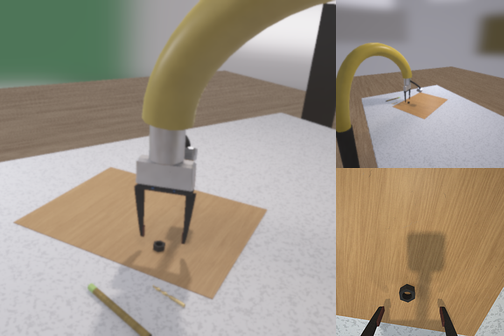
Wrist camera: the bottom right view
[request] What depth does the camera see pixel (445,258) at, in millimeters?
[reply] About 137 millimeters.
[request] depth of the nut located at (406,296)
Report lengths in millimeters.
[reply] About 151 millimeters.
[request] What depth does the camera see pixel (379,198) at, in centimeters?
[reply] About 11.4 centimeters.
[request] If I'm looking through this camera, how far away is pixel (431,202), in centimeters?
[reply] About 11.5 centimeters.
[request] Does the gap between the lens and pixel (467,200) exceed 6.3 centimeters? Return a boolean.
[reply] True
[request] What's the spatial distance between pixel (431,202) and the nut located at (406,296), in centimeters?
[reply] About 12.0 centimeters.
